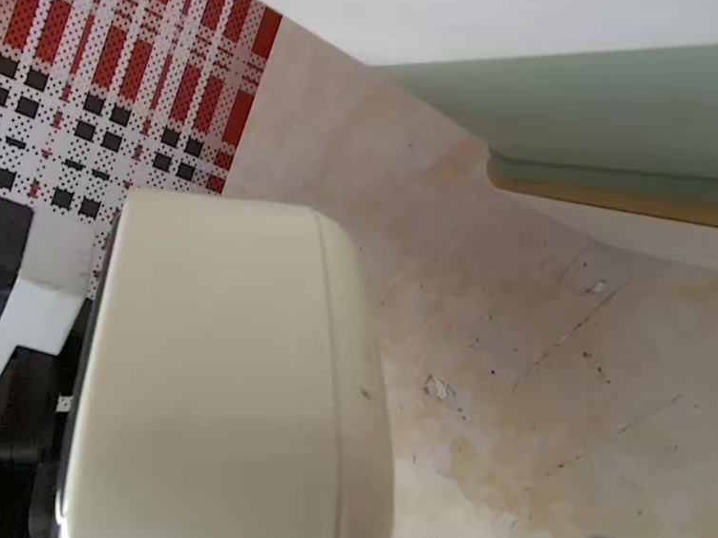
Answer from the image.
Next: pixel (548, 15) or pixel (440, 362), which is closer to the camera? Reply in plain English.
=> Looks like pixel (548, 15).
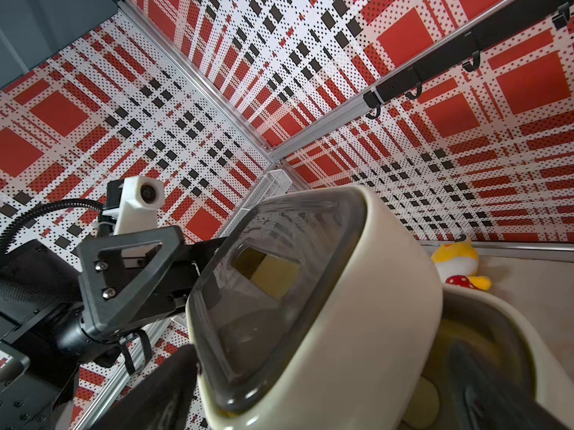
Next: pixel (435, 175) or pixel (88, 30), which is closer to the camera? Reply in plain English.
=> Looks like pixel (435, 175).
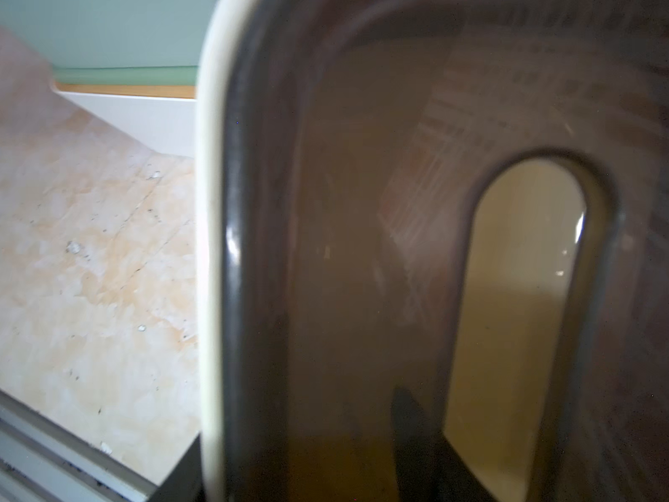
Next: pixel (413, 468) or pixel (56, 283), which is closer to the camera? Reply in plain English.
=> Looks like pixel (413, 468).
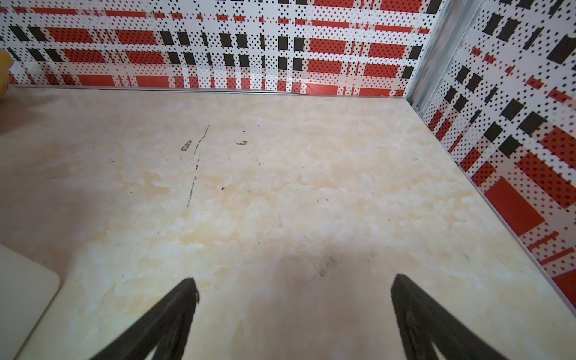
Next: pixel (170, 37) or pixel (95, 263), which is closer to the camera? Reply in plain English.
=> Looks like pixel (95, 263).
